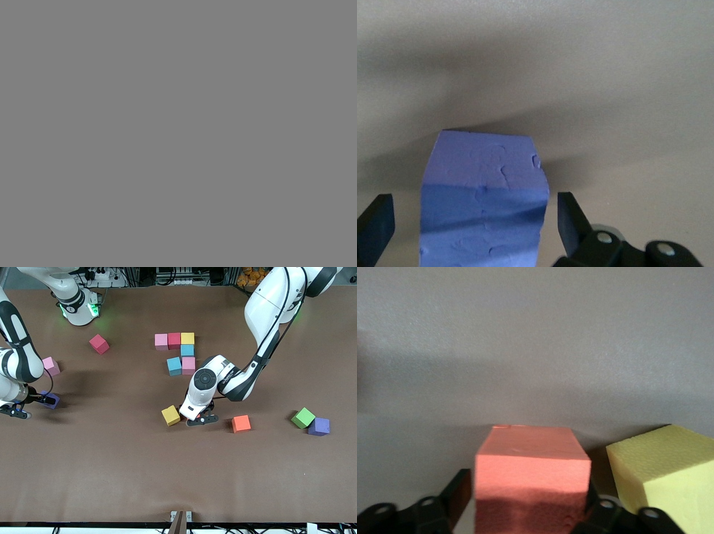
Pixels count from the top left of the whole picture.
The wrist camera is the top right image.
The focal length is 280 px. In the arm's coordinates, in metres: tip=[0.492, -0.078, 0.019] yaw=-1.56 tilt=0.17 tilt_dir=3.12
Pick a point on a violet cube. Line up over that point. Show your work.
Violet cube: pixel (485, 206)
Spot straight below the gripper: (476, 196)
Gap right in the picture ~ 0.007 m
Gap up in the picture ~ 0.015 m (as if seen from straight overhead; perspective puts the point's pixel below the landing spot)
Picture right, in the arm's axes = (cos(yaw), sin(yaw)) = (cos(-1.56), sin(-1.56)) = (0.011, -1.000)
Picture up, in the arm's axes = (-sin(yaw), cos(yaw)) = (1.000, 0.011)
Move = gap right * picture right + gap up * picture up = 0.007 * (0.011, -1.000) + 0.015 * (1.000, 0.011) = (0.015, -0.007) m
New position = tip + move = (0.492, -0.078) + (0.015, -0.007) = (0.507, -0.085) m
Length of the move = sqrt(0.015**2 + (-0.007)**2) = 0.017 m
Lined up to begin with (within 0.02 m)? 0.017 < 0.02, so yes
